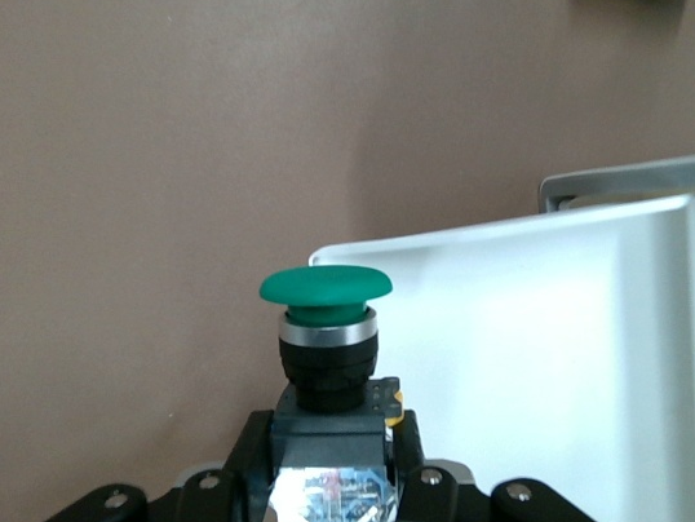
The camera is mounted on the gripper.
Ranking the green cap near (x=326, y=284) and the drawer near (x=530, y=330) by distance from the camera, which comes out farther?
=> drawer
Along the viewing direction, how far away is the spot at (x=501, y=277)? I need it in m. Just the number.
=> 0.257
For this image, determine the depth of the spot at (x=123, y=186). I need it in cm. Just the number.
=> 31.9
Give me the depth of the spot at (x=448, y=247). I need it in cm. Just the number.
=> 25.0
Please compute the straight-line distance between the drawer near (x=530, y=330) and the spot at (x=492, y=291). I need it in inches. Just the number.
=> 1.2
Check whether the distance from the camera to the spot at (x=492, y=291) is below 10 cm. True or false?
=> false
